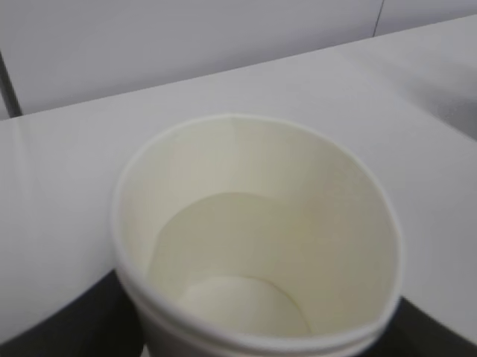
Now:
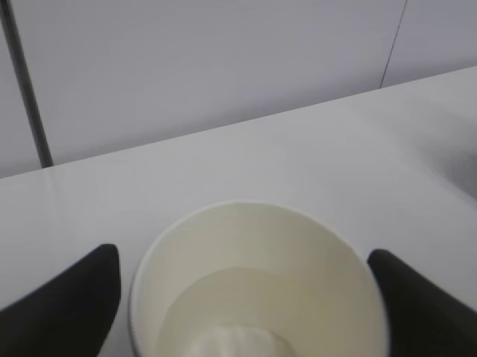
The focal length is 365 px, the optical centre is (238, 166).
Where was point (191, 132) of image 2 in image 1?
[173, 81]
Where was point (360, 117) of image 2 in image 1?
[353, 65]
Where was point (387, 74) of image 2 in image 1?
[379, 24]
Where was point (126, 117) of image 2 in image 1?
[100, 62]
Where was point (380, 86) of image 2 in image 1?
[373, 35]
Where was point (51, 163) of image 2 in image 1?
[20, 114]
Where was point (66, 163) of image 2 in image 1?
[38, 113]
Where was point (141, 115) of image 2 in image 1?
[118, 61]
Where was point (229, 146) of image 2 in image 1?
[215, 95]
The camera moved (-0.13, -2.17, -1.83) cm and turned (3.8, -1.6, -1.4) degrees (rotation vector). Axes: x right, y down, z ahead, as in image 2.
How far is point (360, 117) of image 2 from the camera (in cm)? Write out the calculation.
In image 1: (353, 65)
Lens distortion: small
Corrected for the turn = (353, 65) rotated by (-3.8, 1.6, 1.4) degrees = (365, 93)
Shift in y = 93 - 117 = -24 px
Pixels from centre = 93 - 166 = -73 px
Depth = (focal length * move down - pixels from centre * move ahead) / shift = (365 * (-2.17) - (-73) * (-1.83)) / (-24) = (-792.05 - 133.59) / (-24) = -925.64 / (-24) = 38.6 cm
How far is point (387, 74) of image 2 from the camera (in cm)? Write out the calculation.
In image 1: (379, 24)
Lens distortion: small
Corrected for the turn = (379, 24) rotated by (-3.8, 1.6, 1.4) degrees = (391, 53)
Shift in y = 53 - 74 = -21 px
Pixels from centre = 53 - 166 = -113 px
Depth = (focal length * move down - pixels from centre * move ahead) / shift = (365 * (-2.17) - (-113) * (-1.83)) / (-21) = (-792.05 - 206.79) / (-21) = -998.84 / (-21) = 47.6 cm
